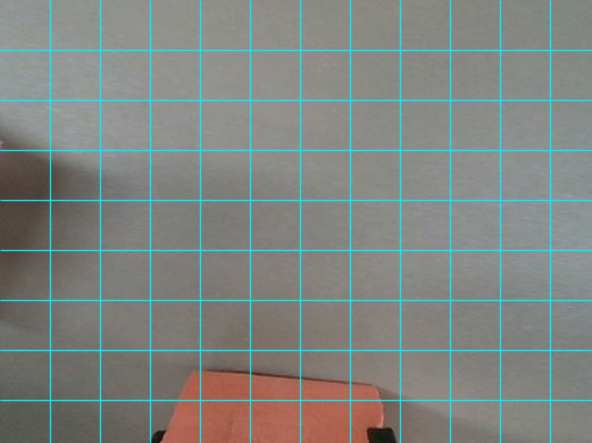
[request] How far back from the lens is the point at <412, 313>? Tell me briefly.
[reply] 0.184 metres from the camera.
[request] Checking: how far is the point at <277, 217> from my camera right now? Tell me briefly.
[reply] Approximately 0.188 metres.
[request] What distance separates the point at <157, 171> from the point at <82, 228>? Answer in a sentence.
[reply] That's roughly 0.033 metres.
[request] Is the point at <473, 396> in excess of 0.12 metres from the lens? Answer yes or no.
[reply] yes
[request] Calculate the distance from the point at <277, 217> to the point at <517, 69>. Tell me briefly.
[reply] roughly 0.092 metres
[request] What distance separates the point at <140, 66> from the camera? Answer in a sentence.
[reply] It's 0.191 metres away.
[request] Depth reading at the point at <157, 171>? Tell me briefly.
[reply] About 0.191 metres.
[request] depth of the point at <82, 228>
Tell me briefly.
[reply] Depth: 0.193 metres.
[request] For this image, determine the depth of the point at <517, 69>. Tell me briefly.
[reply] Close to 0.181 metres.
